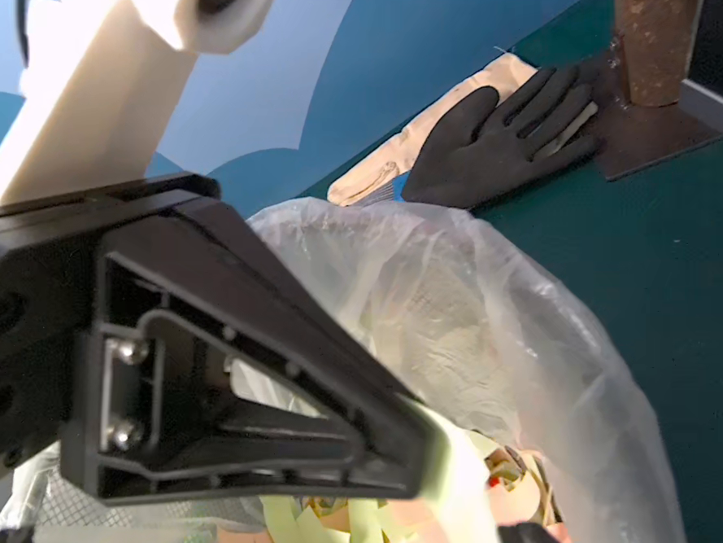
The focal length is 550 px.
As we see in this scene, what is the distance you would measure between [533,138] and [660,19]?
0.414ft

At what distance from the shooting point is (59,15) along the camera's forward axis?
0.10m

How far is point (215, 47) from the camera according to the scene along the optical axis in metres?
0.10

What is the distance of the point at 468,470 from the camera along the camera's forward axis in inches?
4.28

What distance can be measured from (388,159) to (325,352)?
54.6 cm

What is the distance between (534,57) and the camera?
0.63m

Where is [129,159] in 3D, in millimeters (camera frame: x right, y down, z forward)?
(-58, -26, 126)

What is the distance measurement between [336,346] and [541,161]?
0.47 m

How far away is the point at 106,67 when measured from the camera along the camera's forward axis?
0.334 ft

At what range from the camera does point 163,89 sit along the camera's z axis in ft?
0.39

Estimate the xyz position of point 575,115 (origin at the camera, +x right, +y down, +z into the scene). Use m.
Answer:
(0.190, -0.136, 0.547)

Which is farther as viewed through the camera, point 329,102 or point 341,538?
point 329,102

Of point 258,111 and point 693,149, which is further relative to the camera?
point 258,111

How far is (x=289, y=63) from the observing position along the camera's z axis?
614 mm

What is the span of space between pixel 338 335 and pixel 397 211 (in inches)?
4.62

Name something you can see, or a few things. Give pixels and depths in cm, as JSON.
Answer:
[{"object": "black glove", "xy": [505, 132], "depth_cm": 56.3}]

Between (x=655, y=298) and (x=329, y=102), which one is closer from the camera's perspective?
(x=655, y=298)

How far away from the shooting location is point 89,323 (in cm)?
10.9
